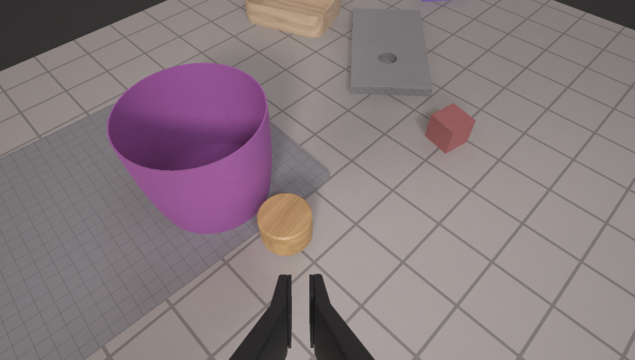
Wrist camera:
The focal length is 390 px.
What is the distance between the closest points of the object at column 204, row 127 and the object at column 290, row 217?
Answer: around 0.8 cm
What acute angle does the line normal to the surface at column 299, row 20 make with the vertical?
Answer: around 90 deg
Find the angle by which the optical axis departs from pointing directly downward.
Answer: around 38 deg
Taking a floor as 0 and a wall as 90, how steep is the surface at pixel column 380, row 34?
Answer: around 0 deg
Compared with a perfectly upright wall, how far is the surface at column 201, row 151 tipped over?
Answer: around 89 deg
